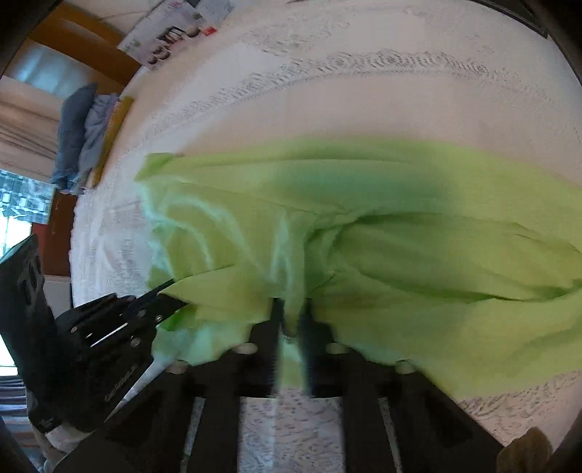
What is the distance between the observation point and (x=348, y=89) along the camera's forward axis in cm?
12.9

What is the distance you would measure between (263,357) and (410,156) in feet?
0.40

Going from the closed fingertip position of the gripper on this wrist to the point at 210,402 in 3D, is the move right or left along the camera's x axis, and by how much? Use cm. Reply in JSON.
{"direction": "left", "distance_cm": 2.5}

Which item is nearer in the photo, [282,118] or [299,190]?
[299,190]

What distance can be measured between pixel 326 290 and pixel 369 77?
15.3cm

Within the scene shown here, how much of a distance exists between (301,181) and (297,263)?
0.05 m

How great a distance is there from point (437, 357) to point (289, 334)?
0.274 feet

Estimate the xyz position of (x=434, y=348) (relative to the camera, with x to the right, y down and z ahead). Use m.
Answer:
(0.078, 0.054, 0.094)

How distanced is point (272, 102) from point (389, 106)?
91mm

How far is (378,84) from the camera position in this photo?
4.69 inches

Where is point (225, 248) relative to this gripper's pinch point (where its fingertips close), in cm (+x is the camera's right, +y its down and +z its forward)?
(-4.1, -3.6, 1.0)

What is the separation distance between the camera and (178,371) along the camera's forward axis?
0.07 meters

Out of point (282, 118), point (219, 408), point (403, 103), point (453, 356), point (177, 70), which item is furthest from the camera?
point (177, 70)

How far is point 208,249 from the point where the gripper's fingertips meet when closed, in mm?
65

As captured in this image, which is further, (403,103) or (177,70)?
(177,70)

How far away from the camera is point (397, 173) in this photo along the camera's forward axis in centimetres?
10.5

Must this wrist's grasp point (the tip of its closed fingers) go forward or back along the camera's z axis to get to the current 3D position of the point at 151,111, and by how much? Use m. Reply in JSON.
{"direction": "forward", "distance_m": 0.136}

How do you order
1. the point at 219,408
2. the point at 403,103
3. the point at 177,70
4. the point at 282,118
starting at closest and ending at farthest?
the point at 219,408 < the point at 403,103 < the point at 282,118 < the point at 177,70

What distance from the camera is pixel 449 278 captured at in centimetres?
9.5

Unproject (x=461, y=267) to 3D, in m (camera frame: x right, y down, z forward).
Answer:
(0.089, 0.010, 0.091)

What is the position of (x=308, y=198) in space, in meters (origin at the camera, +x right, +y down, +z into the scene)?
(0.011, -0.027, 0.122)

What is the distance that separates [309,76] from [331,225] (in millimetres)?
131

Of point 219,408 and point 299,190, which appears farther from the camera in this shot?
point 299,190

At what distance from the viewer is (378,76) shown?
4.71 inches

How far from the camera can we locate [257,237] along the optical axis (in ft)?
0.42

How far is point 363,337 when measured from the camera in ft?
0.36

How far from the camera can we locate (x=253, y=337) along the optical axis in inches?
3.51
